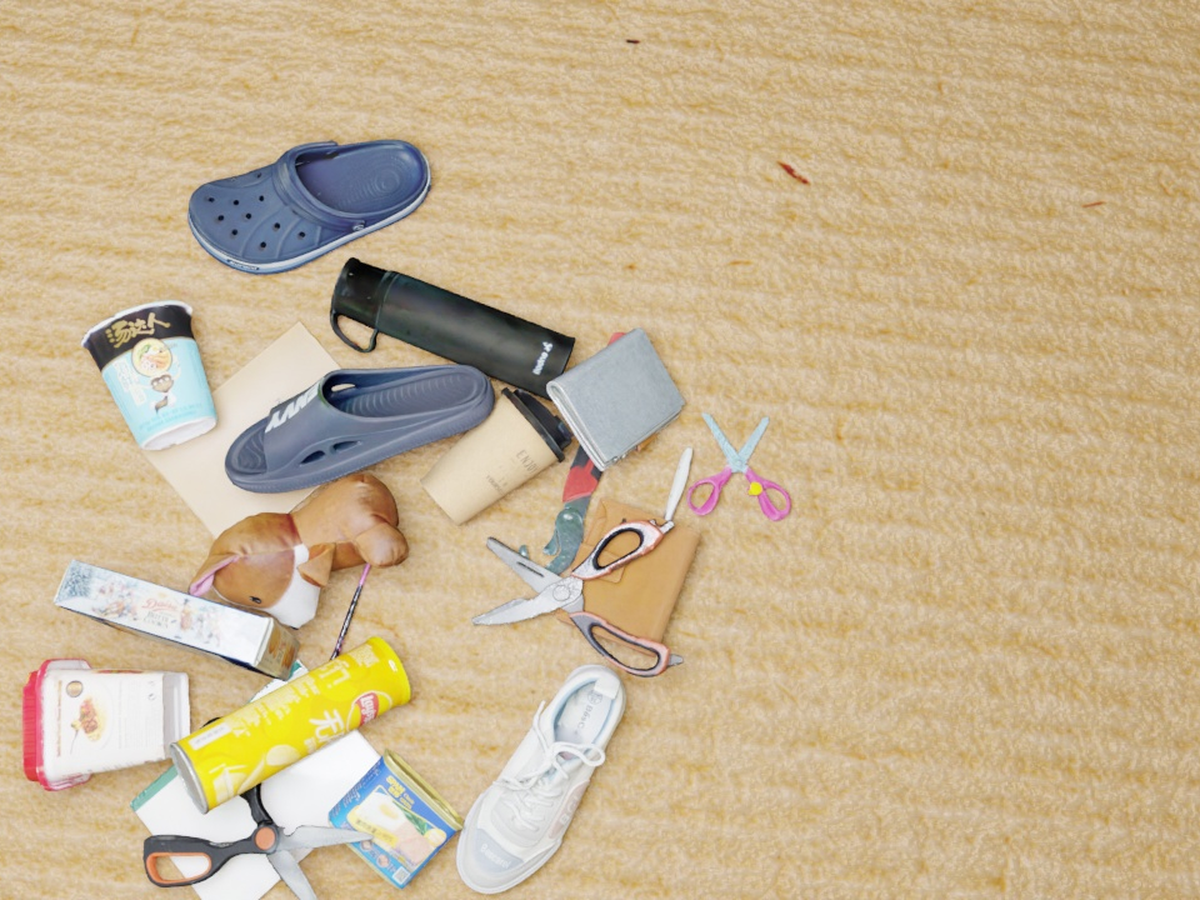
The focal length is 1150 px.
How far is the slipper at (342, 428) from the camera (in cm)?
109.5
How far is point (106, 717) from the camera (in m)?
0.99
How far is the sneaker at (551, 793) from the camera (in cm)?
107.0
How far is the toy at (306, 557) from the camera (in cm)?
107.5
